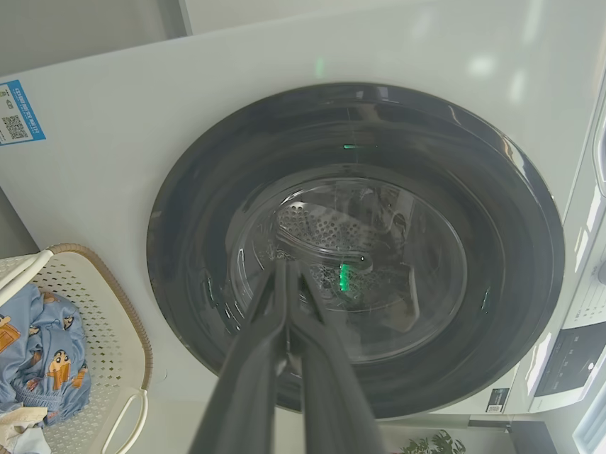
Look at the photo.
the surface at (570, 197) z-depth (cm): 35
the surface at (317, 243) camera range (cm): 44
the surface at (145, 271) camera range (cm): 46
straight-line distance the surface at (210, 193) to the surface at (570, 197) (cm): 36
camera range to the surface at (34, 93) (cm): 34
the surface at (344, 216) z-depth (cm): 41
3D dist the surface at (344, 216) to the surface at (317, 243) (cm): 5
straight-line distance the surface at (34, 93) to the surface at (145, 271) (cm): 24
